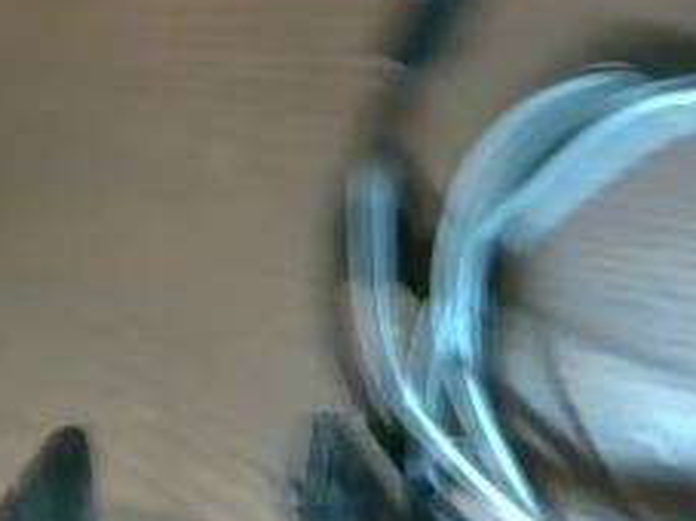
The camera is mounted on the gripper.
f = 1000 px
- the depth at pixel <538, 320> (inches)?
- The camera is 10.0 inches from pixel <538, 320>.
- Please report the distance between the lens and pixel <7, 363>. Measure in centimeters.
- 40.1 centimeters, roughly.
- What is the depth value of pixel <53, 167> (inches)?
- Maybe 14.3 inches.
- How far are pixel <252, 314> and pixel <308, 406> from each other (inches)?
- They're about 1.3 inches apart.
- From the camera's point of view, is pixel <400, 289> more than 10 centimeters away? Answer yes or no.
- yes
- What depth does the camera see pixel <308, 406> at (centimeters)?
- I'd say 30.5 centimeters.
